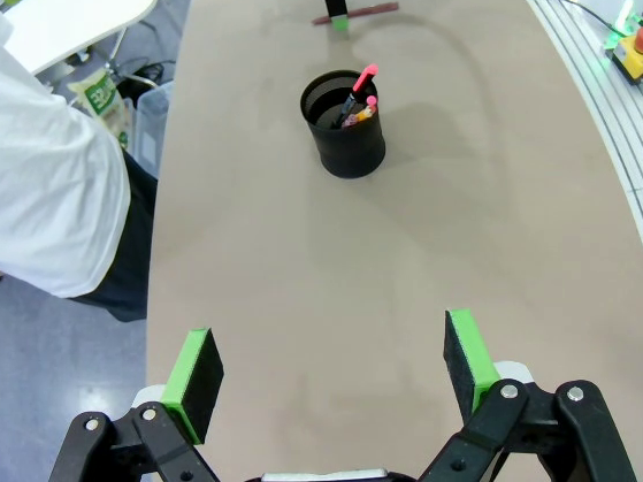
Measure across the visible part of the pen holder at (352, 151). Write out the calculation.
True size ≈ 12.7 cm
Opposite edges: (324, 74), (365, 175)
Size in the image = √((365 − 324)² + (175 − 74)²) = 109 px
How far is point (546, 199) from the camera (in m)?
0.432
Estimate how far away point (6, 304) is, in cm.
175.3
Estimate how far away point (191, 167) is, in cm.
55.9
